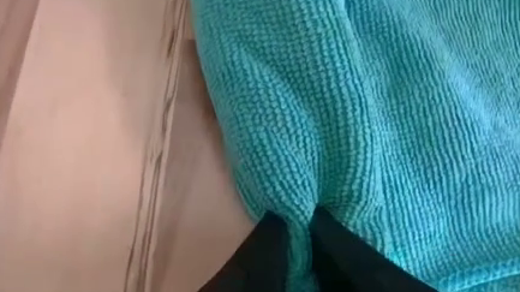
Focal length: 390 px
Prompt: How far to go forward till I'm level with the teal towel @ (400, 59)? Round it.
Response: About 0.03 m.

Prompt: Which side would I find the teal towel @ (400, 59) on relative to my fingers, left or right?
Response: Right.

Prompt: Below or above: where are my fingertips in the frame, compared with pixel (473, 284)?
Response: Above.

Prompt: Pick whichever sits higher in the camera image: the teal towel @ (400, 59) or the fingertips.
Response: The teal towel @ (400, 59).

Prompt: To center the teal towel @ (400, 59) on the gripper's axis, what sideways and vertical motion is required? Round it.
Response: 0.03 m right, 0.04 m up.

